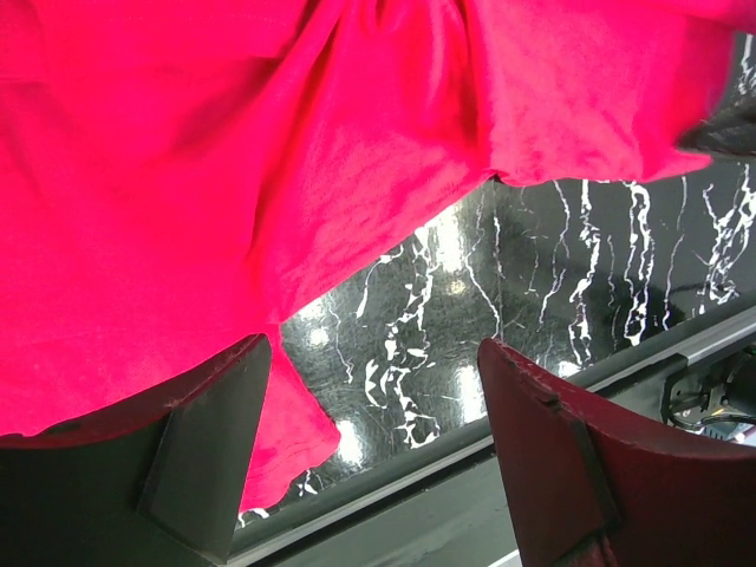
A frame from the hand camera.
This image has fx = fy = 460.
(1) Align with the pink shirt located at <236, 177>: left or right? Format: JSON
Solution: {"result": "left"}
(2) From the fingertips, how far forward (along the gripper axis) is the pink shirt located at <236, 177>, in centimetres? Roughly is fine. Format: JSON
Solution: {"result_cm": 10}
